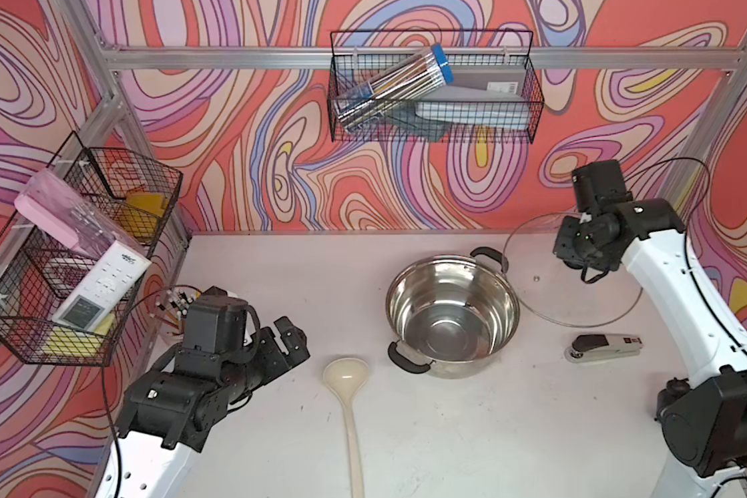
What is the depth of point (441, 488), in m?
0.85
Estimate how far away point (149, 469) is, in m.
0.43
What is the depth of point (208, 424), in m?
0.49
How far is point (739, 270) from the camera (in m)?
0.95
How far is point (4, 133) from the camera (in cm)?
70.2
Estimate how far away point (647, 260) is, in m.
0.56
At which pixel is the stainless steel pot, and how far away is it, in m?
(450, 316), 1.068 m
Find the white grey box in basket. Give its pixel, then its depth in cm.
(492, 96), 89.8 cm
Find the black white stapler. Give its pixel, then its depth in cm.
(584, 348), 96.9 cm
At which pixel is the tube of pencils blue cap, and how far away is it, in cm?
(377, 100), 81.1 cm
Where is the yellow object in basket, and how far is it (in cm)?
(143, 210), 79.1 cm
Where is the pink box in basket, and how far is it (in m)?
(60, 208), 0.721 m
